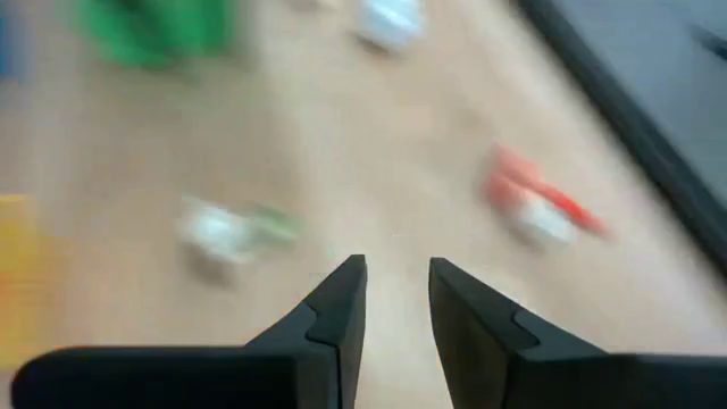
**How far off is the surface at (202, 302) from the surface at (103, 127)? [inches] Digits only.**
7.6

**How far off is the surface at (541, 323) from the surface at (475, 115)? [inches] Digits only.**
12.8

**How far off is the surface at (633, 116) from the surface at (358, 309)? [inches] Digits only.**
15.4

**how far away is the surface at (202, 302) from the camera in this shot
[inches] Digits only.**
10.6

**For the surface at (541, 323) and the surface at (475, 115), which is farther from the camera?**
surface at (475, 115)

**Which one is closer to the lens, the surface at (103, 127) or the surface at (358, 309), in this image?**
surface at (358, 309)

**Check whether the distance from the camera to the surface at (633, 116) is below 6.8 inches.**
No.

